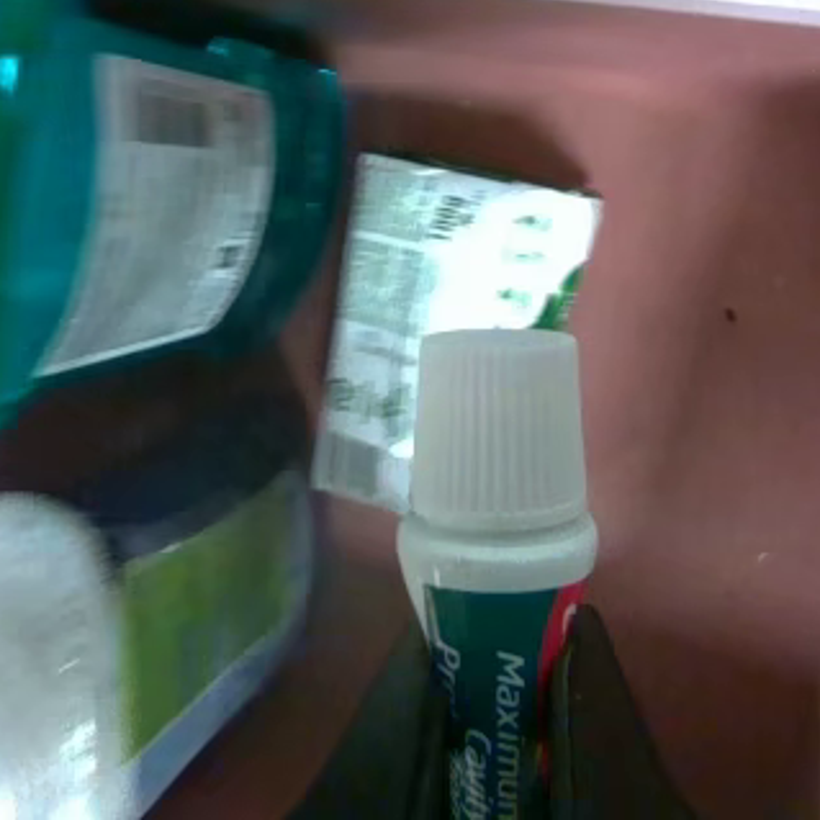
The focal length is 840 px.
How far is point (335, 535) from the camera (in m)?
0.247
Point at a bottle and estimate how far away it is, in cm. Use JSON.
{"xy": [497, 538], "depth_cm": 8.0}
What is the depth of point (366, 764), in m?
0.062
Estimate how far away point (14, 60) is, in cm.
11.6
